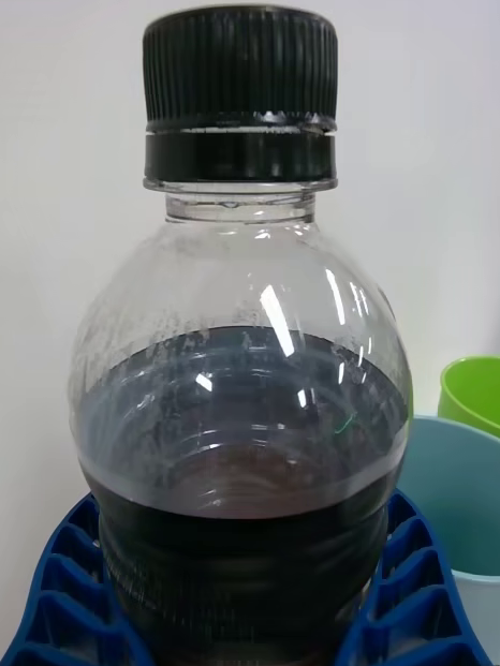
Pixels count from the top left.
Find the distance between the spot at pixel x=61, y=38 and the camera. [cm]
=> 22.8
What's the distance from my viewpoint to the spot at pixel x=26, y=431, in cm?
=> 27.5
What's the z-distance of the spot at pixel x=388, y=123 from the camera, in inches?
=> 14.3
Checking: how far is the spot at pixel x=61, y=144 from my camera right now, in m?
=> 0.240
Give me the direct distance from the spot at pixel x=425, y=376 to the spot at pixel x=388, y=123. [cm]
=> 30.7
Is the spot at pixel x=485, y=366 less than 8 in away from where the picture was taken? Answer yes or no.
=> No
